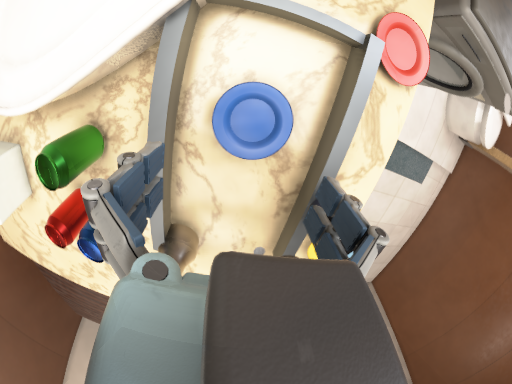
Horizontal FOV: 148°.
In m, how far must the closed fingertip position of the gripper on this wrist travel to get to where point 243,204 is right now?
0.163

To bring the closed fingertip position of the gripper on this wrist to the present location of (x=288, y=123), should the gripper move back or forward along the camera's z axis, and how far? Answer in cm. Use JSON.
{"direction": "forward", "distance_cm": 8.4}

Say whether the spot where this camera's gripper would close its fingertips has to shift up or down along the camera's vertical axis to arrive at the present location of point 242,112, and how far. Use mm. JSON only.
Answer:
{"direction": "up", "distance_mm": 94}

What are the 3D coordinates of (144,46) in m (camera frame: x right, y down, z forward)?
(-0.132, -0.172, 0.164)

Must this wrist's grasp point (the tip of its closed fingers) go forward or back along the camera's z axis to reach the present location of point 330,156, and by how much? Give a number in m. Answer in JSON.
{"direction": "forward", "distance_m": 0.079}

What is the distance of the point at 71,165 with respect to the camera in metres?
0.160

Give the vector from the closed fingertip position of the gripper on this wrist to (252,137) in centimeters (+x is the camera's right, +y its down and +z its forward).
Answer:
(0.7, -6.6, 10.0)

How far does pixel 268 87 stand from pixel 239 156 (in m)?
0.095

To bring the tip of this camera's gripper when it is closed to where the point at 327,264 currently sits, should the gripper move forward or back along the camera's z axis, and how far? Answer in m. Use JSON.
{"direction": "back", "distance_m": 0.114}

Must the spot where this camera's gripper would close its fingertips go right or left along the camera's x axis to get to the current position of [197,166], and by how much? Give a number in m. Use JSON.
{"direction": "left", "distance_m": 0.071}

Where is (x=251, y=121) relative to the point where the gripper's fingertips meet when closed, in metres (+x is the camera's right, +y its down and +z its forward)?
(0.006, -0.084, 0.089)

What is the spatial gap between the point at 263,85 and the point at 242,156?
0.094 m

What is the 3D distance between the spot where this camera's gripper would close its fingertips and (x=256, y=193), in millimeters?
153

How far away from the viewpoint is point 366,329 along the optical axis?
0.023m

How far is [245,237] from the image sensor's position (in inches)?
13.75

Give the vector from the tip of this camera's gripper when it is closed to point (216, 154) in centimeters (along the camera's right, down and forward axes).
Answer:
(-4.3, -4.7, 11.4)

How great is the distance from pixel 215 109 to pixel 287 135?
3.72 inches

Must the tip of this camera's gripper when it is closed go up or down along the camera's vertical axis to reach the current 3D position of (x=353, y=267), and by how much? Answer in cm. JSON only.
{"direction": "down", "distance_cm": 2.0}

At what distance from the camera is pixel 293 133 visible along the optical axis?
255mm

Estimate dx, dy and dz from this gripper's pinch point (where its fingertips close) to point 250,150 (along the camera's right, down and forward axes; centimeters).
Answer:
(0.4, -4.9, 10.1)
